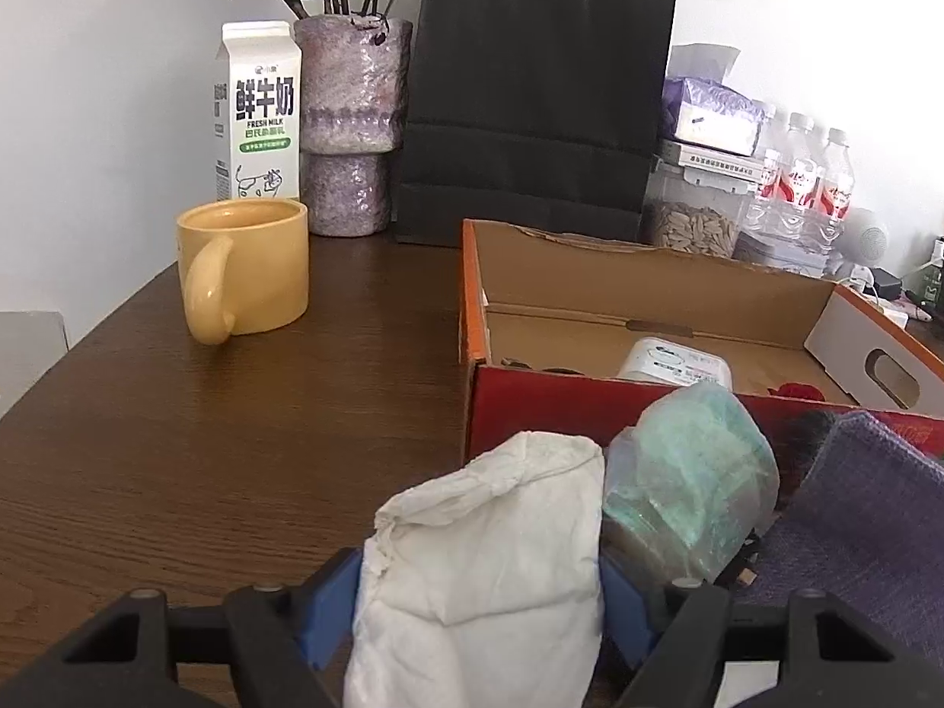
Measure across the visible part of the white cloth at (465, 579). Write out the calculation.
Physical size: about 5.6 cm
Endpoints: (360, 578), (599, 582)
Size in pixels = sqrt((599 - 360)^2 + (582 - 578)^2) = 239 px
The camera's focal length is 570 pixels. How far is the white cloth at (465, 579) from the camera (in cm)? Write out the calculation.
Depth = focal length * physical size / size in pixels = 570 * 5.6 / 239 = 13.4 cm
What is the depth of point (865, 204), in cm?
64.5
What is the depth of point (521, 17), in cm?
45.9
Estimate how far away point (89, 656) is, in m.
0.07
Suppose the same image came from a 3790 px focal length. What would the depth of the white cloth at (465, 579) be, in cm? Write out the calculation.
Depth = focal length * physical size / size in pixels = 3790 * 5.6 / 239 = 88.8 cm
